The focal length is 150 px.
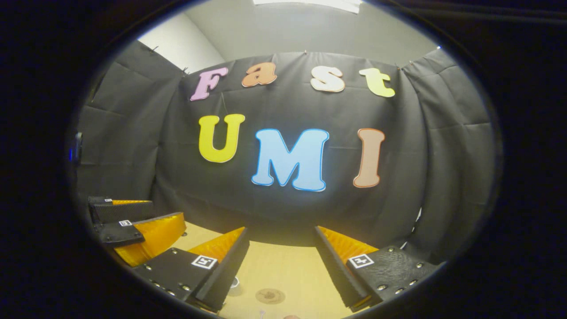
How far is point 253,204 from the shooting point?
636mm

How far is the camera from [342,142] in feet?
1.757

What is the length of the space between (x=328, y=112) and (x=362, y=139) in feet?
0.621

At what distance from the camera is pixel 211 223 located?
2.289ft

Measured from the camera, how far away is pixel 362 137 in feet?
1.691

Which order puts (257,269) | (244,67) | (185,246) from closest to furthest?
1. (257,269)
2. (185,246)
3. (244,67)

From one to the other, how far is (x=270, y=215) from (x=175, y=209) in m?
0.694

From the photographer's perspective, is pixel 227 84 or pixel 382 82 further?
pixel 227 84

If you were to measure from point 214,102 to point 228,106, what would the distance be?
121 millimetres

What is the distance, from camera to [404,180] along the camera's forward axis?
0.484 meters

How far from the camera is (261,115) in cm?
61.9

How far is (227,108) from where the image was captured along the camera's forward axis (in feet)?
2.162

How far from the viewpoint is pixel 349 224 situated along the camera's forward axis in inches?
21.99

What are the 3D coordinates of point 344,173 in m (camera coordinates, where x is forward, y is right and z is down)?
(0.539, 0.254, -0.002)

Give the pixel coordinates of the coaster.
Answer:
(269, 295)

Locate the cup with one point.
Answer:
[235,284]

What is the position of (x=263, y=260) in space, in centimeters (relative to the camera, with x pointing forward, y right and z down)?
(49.0, -6.6, 39.9)

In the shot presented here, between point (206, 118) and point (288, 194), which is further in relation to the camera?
point (206, 118)

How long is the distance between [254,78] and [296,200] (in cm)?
74.4
